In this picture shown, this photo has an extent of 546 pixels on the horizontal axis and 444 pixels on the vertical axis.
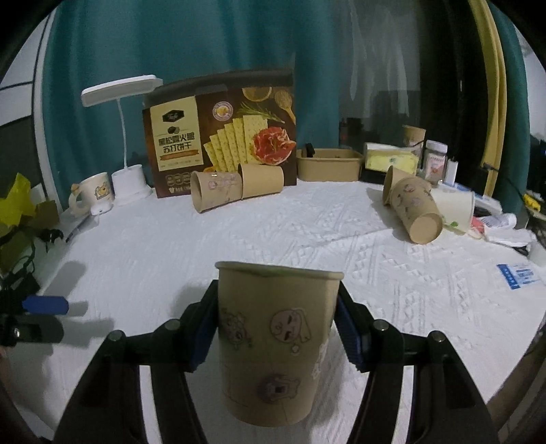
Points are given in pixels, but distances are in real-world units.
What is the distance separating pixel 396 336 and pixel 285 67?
1.857ft

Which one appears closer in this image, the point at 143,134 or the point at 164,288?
the point at 164,288

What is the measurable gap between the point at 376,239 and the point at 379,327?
21.7cm

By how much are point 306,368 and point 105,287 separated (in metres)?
0.263

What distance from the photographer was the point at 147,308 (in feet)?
0.586

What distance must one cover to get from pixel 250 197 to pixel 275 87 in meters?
0.233

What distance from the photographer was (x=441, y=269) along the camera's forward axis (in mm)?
198

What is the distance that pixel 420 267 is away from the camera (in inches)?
8.19

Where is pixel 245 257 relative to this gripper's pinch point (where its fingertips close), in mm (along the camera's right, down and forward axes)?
(-38, -1, 121)

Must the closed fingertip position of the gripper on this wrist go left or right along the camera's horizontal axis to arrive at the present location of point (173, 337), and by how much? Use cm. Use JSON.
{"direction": "left", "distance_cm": 4.2}

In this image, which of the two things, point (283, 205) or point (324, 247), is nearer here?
point (324, 247)

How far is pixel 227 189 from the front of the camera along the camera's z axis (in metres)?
0.359

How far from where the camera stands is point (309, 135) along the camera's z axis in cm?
50.9

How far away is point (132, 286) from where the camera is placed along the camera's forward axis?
20.3cm

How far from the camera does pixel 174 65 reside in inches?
14.60

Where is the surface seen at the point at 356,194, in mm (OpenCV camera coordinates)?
(162, -68, 399)

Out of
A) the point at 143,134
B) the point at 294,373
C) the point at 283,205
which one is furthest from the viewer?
the point at 143,134

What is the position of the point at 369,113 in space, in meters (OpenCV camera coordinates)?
(0.468, -0.579, 0.864)

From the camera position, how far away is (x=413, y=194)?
0.248 m

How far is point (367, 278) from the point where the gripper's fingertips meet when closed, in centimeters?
12.6

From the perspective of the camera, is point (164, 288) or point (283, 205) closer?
point (164, 288)

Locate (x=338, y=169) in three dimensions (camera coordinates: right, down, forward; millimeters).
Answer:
(143, -134, 455)

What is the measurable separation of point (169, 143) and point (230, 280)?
0.419 meters

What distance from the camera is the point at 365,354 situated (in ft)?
0.209

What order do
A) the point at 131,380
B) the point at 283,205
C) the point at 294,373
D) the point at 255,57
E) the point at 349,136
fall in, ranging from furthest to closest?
the point at 349,136, the point at 255,57, the point at 283,205, the point at 294,373, the point at 131,380

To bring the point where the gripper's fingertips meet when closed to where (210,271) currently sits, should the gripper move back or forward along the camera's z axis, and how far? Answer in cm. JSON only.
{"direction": "forward", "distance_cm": 10.2}

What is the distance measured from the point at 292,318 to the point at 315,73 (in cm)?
52.5
